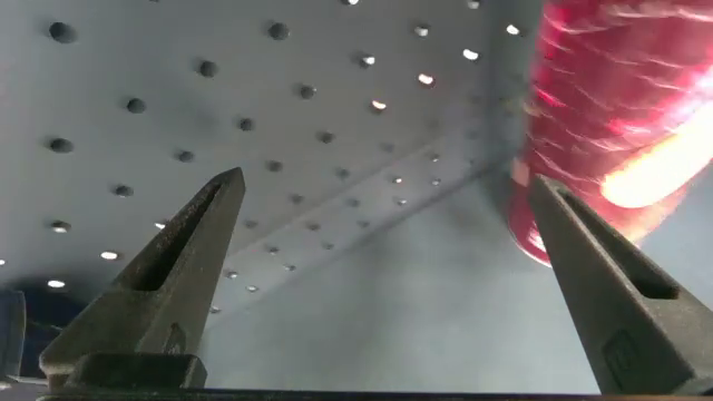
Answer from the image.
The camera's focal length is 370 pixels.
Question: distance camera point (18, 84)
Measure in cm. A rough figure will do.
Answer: 10 cm

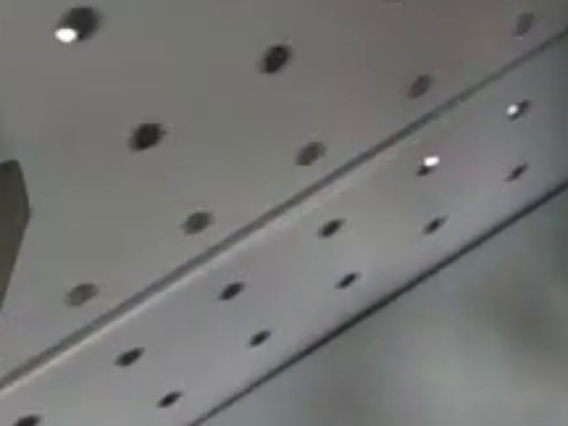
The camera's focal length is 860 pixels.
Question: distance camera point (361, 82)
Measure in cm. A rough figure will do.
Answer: 17 cm

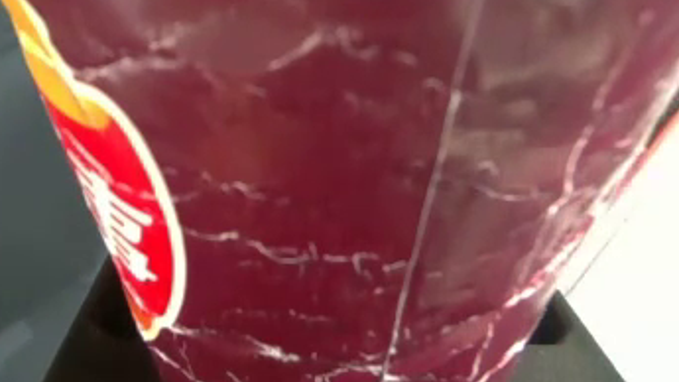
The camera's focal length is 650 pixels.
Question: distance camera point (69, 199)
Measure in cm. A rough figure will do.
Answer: 31 cm

